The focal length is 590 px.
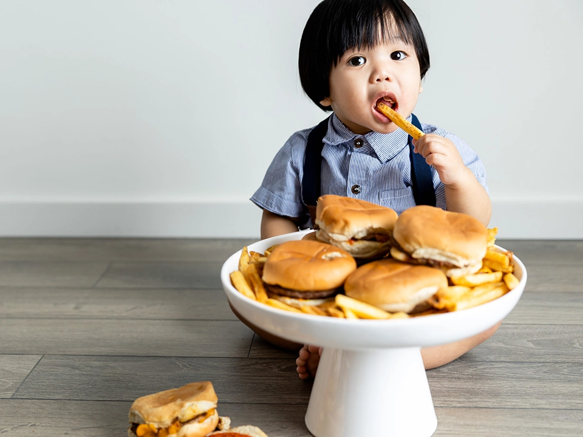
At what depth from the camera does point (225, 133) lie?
1.84 m

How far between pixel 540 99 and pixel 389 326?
4.59 feet

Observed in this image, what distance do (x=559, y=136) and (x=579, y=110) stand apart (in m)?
0.09

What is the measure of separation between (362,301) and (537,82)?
4.52ft

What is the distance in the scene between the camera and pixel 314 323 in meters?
0.61

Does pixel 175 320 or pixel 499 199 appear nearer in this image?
pixel 175 320

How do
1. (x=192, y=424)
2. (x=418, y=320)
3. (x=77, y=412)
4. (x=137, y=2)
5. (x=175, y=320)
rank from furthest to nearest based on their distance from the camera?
(x=137, y=2), (x=175, y=320), (x=77, y=412), (x=192, y=424), (x=418, y=320)

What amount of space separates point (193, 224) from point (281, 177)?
2.43 feet

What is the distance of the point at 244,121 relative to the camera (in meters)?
1.82

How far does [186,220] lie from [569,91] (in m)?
1.22

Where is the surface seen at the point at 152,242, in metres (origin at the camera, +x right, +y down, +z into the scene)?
(-0.44, 0.08, 1.87)

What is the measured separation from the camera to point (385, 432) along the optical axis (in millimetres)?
790

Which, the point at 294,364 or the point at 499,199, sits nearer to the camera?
the point at 294,364

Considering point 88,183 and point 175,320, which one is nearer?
point 175,320

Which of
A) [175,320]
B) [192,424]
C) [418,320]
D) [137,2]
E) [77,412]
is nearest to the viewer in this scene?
[418,320]

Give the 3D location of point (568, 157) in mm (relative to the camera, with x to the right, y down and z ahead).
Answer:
(832, -183, 1797)

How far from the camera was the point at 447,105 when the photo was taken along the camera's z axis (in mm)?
1766

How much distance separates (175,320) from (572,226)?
1.24 metres

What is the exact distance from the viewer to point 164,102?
1825mm

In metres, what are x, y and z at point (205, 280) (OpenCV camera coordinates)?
(-0.22, 0.16, 1.52)

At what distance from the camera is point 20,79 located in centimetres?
184

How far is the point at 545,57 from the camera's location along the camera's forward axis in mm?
1721

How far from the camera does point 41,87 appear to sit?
185 centimetres
